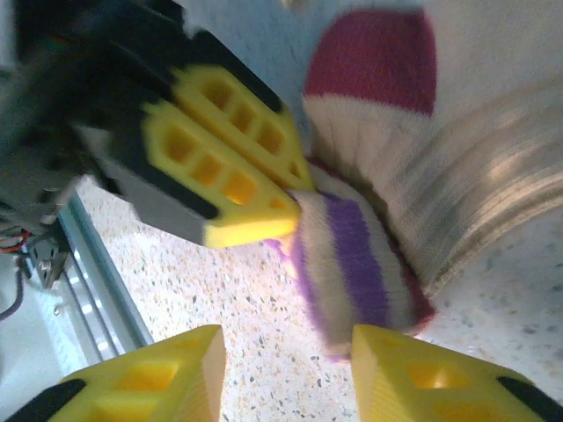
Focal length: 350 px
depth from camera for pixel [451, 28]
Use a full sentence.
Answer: Seen from the camera, pixel [451, 28] lies at a depth of 12 cm.
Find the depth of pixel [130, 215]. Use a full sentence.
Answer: Judging by eye, pixel [130, 215] is 27 cm from the camera.
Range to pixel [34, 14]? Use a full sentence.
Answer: From the viewpoint of this photo, pixel [34, 14] is 10 cm away.
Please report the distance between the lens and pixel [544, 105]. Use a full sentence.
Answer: The distance between the camera and pixel [544, 105] comes out to 11 cm.
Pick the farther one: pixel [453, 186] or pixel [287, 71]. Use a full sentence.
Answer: Checking pixel [453, 186] against pixel [287, 71], the farther from the camera turns out to be pixel [287, 71].
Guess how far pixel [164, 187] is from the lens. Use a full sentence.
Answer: Relative to the camera, pixel [164, 187] sits at a depth of 10 cm.
